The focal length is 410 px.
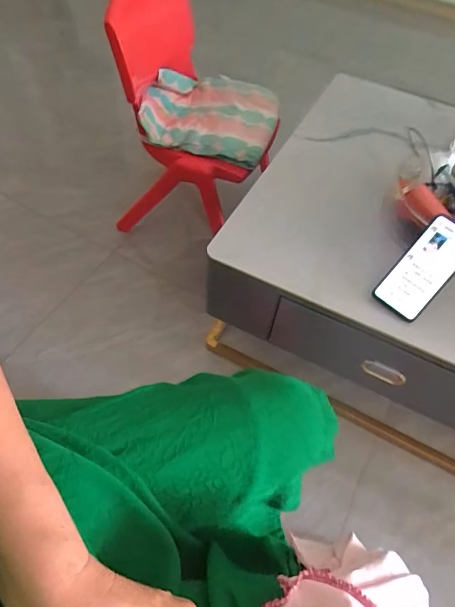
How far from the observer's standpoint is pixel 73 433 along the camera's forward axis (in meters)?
0.371

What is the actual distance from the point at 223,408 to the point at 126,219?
85.5 cm

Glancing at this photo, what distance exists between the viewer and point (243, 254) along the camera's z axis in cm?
70.1

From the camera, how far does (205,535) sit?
46.7 centimetres

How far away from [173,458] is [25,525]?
6.83 inches

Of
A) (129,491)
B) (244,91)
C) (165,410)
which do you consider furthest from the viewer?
(244,91)

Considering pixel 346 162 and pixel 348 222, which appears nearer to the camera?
pixel 348 222

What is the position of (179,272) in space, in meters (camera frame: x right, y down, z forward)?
(-0.132, -0.082, 1.127)

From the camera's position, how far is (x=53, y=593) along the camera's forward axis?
0.671 feet

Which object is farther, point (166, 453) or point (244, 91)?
point (244, 91)

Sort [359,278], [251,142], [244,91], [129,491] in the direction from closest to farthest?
1. [129,491]
2. [359,278]
3. [251,142]
4. [244,91]

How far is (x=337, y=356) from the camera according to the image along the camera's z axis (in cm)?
72.6

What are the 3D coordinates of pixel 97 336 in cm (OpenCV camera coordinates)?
(-31.7, 8.3, 99.1)

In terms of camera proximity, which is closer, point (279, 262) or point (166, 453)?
point (166, 453)

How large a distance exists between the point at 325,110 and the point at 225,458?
842 millimetres

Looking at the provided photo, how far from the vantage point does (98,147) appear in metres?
1.373

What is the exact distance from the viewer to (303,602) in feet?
0.932

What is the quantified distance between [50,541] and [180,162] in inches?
33.09

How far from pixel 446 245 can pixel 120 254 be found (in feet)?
2.679

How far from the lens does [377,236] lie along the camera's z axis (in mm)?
724

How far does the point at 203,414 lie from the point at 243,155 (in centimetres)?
69.0

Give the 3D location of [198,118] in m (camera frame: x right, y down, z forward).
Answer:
(-0.069, -0.426, 0.976)

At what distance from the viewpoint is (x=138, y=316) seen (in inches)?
40.86
